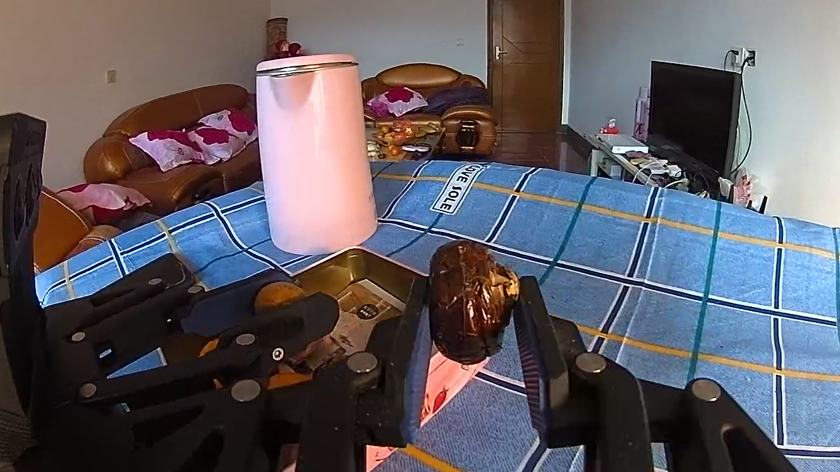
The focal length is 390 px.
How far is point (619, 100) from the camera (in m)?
2.889
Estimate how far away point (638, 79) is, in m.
2.534
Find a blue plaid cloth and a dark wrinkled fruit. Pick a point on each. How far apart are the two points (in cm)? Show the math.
Blue plaid cloth: pixel (738, 312), depth ≈ 28.0 cm
Dark wrinkled fruit: pixel (471, 292), depth ≈ 10.3 cm
Gap in the image plane ≈ 25.8 cm
Depth gap = 28.0 − 10.3 = 17.7 cm
Total distance = √(gap in the image plane² + depth gap²) = √(25.8² + 17.7²) = 31.3 cm
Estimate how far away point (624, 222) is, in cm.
39.1
